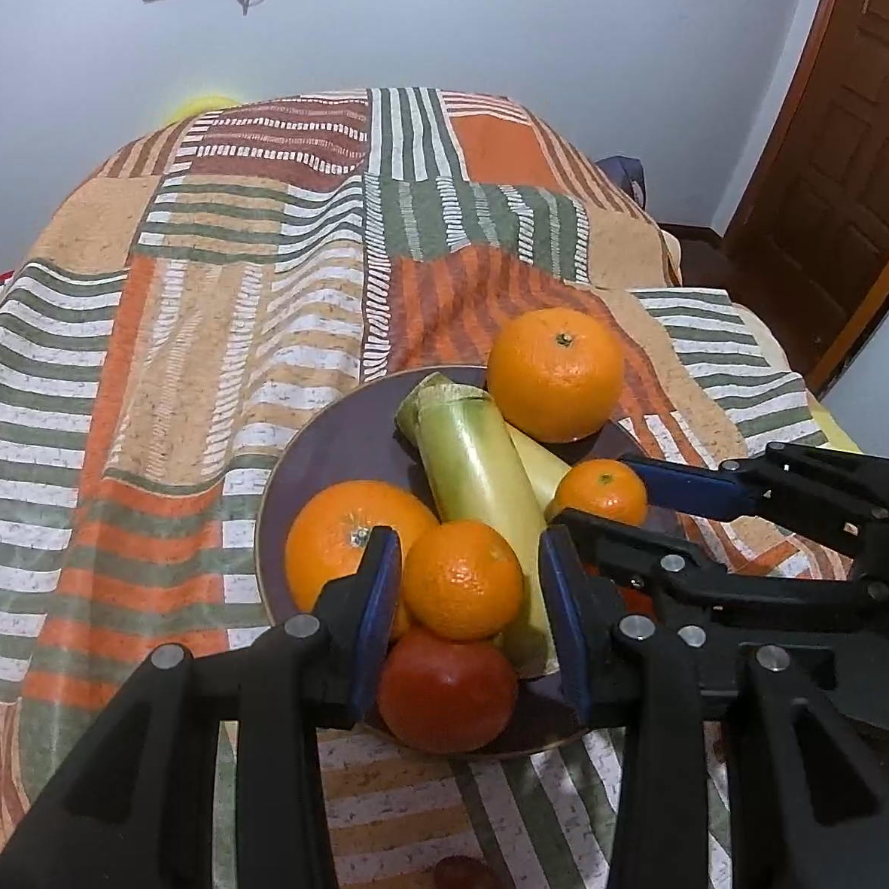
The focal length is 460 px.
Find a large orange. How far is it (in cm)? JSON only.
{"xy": [553, 375], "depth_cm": 20.1}
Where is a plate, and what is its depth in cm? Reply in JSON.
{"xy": [352, 440], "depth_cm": 21.8}
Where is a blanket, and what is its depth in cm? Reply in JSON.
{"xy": [260, 260], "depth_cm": 31.6}
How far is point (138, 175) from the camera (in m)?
0.294
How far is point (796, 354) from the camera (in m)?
1.636
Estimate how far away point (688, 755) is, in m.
0.046
